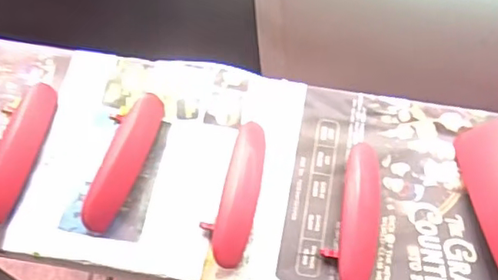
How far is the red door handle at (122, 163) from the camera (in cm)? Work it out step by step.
Endpoints: (155, 95), (90, 232)
Real size ≈ 16.5 cm
Size in the image = √((155 - 90)² + (232 - 95)²) = 152 px
Focal length ≈ 580 px
Distance from the camera = focal length · real size / size in the image = 580 · 16.5 / 152 = 63.0 cm
